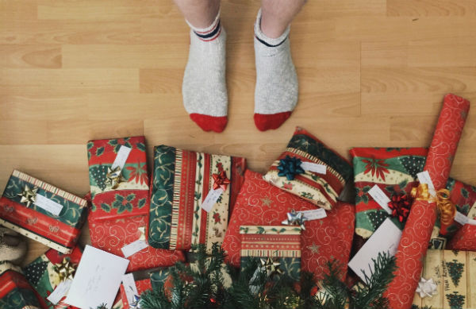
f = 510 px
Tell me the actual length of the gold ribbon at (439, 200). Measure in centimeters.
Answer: 11.2 cm
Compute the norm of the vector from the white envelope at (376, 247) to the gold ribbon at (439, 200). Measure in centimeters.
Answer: 18.1 cm
